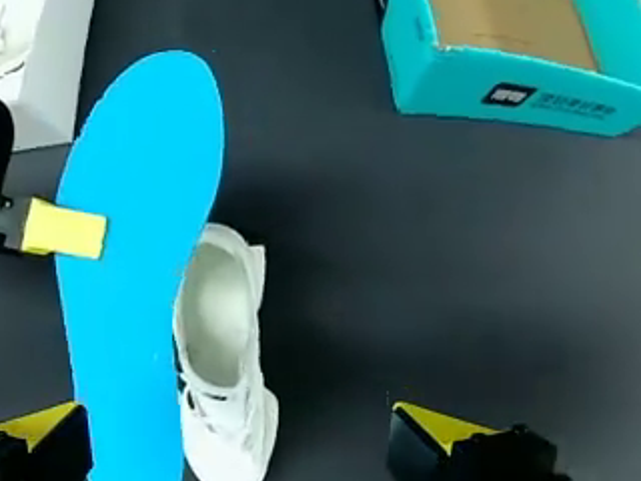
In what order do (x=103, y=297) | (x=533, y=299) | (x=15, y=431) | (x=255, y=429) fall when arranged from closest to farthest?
(x=15, y=431) < (x=103, y=297) < (x=255, y=429) < (x=533, y=299)

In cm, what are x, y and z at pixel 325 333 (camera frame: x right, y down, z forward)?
(0.7, 10.3, 46.1)

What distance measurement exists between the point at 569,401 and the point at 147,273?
0.570 m

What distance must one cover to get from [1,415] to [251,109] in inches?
20.48

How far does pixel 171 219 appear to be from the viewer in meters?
0.193

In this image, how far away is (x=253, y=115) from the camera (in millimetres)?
486

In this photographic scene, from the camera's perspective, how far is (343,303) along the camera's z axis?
1.534 ft

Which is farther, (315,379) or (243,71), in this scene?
(243,71)

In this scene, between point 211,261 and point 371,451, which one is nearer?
point 211,261

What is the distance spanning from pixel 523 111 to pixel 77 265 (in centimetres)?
52.3

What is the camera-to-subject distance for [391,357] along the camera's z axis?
466 mm

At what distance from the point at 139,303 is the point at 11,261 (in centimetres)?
38.8

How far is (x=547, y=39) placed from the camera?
0.555 m

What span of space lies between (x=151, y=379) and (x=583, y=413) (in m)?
0.589

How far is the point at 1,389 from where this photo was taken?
403 mm

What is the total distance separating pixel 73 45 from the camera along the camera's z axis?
43.0 cm

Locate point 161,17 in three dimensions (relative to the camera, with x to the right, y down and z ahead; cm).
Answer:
(-20.6, -31.5, 49.4)

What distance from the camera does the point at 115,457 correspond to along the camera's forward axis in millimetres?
176

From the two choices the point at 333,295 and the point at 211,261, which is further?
the point at 333,295

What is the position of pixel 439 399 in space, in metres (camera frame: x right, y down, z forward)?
(0.149, 0.186, 0.466)

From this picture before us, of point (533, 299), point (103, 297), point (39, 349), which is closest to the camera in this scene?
point (103, 297)

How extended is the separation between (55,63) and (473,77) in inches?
18.38

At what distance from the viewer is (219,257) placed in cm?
38.1
